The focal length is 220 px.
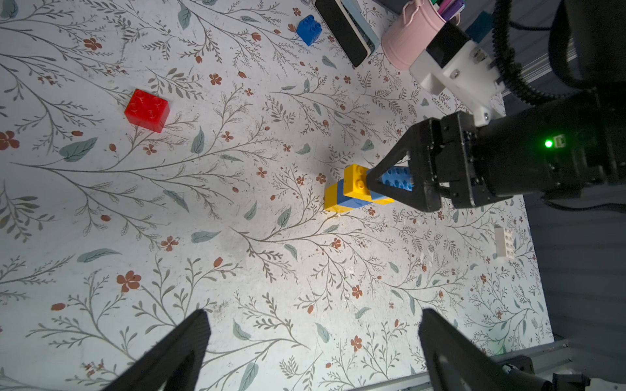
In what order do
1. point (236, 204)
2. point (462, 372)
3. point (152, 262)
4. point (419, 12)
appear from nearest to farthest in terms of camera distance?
1. point (462, 372)
2. point (152, 262)
3. point (236, 204)
4. point (419, 12)

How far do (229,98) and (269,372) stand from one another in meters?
0.331

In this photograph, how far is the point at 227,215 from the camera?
27.2 centimetres

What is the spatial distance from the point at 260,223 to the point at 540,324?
704 millimetres

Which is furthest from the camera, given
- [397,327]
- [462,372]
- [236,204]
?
[397,327]

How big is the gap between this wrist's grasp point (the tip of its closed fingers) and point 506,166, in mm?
150

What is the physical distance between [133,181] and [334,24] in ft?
1.345

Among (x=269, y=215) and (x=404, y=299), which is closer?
(x=269, y=215)

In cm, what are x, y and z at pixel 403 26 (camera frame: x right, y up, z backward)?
(18.0, 31.2, -43.1)

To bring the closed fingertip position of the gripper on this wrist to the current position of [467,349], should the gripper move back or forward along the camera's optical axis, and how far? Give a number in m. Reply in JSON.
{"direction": "back", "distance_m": 0.026}

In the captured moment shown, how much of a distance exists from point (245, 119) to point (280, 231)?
0.511 ft

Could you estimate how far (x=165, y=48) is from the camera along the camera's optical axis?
0.283 meters

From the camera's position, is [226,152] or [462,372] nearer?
[462,372]

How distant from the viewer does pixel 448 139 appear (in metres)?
0.157

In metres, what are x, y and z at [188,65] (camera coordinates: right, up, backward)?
(-0.165, 0.163, -0.291)

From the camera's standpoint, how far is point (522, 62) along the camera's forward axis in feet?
2.229

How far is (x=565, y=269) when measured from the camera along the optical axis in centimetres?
57.8

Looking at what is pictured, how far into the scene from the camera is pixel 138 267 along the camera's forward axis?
0.737 ft

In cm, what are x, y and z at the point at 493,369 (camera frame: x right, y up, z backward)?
(5.3, -4.7, -6.3)

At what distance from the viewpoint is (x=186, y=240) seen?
247mm

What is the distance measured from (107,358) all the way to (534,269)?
847 mm

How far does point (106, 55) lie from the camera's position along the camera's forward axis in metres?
0.253

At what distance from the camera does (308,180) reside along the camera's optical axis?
1.093ft

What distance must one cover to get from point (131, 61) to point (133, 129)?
0.274 ft

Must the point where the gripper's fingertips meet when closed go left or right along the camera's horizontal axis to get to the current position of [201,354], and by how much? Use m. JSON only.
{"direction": "left", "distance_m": 0.046}

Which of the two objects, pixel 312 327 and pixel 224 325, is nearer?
pixel 224 325

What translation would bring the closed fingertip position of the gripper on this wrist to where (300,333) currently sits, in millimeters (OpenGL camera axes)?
(-15, -115, -185)
